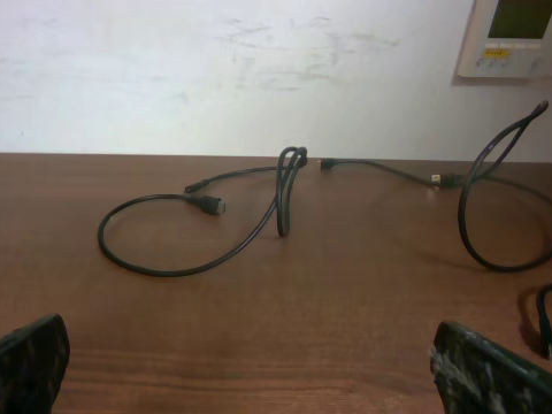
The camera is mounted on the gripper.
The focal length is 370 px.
Q: Depth reading at the spot at (158, 64)? (Unit: m) A rough figure will do.
A: About 0.54 m
Q: Depth reading at the spot at (527, 347)? (Unit: m) A rough figure will do.
A: About 0.32 m
Q: Depth reading at the spot at (41, 247)? (Unit: m) A rough figure will do.
A: About 0.39 m
Q: Depth reading at the spot at (393, 313)? (Unit: m) A rough figure will do.
A: About 0.34 m
Q: Depth reading at the spot at (496, 156)? (Unit: m) A rough figure will do.
A: About 0.66 m
